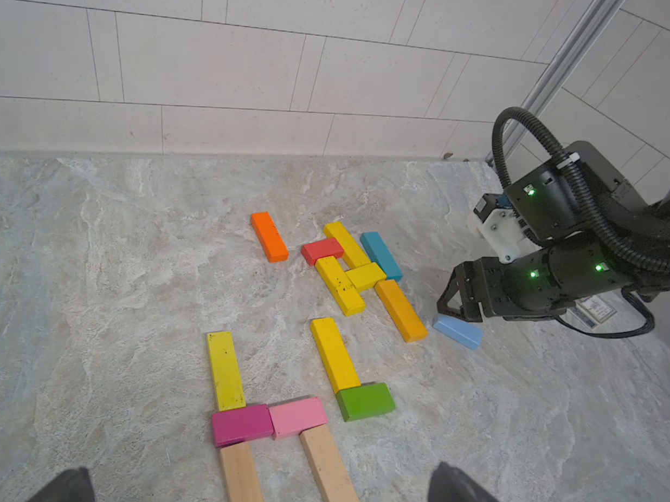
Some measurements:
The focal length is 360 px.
### When you look at this photo, can you tell me which of the two, point column 310, row 347 or point column 115, row 122, is positioned farther away from the camera that took it?
Point column 115, row 122

### How far off is point column 313, row 113 from whoever took this picture?
Approx. 687 millimetres

### Give the depth of point column 152, row 8 relative to the camera.
Approx. 475 millimetres

### Any idea how far point column 313, row 113 is from point column 310, row 347?
Approx. 428 millimetres

### Point column 285, row 381 — depth?
Approx. 395 millimetres

